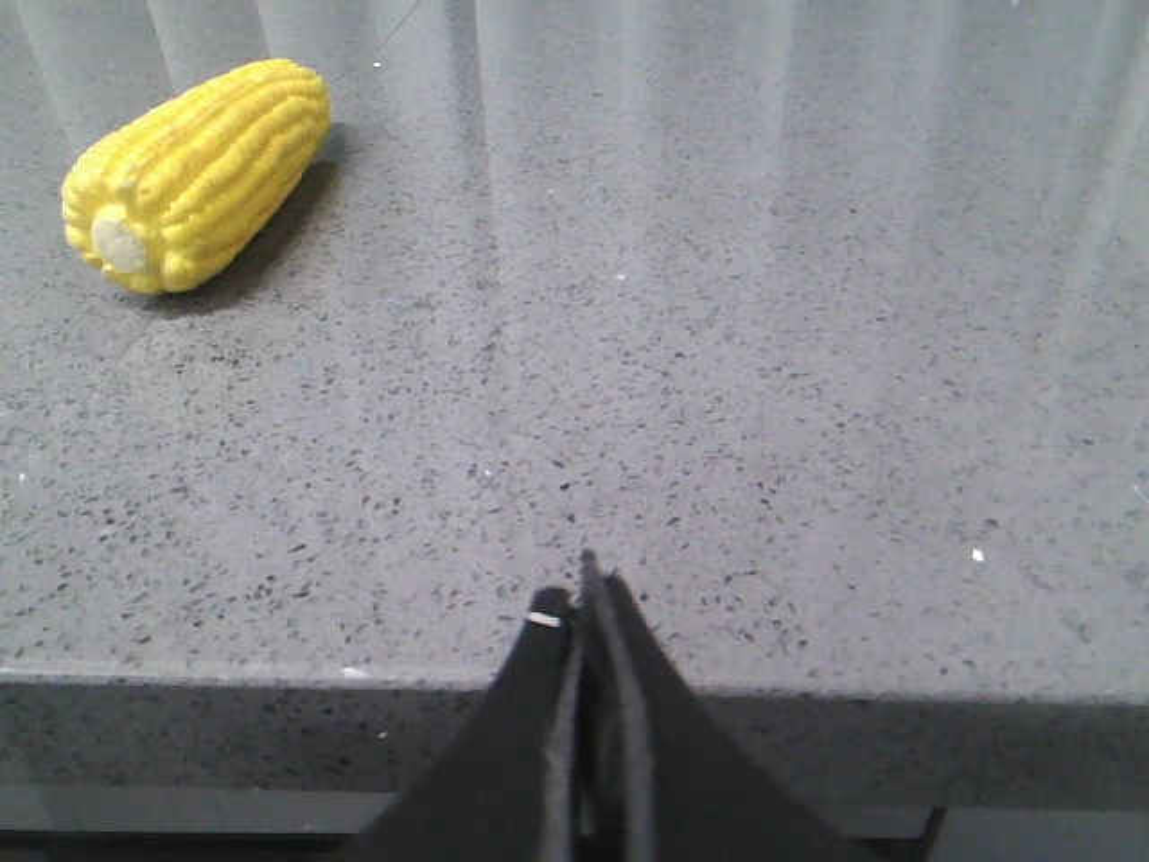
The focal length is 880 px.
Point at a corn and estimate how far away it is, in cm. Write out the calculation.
Position in the image: (166, 198)
Edge pixels: (158, 105), (249, 241)
Span in the image = √((249 - 158)² + (241 - 105)²) = 164 px
True span ≈ 5.3 cm
Depth = focal length × true span / span in the image = 880 × 5.3 / 164 = 28.4 cm
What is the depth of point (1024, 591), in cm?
18.3
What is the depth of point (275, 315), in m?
0.283
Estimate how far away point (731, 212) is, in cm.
33.9
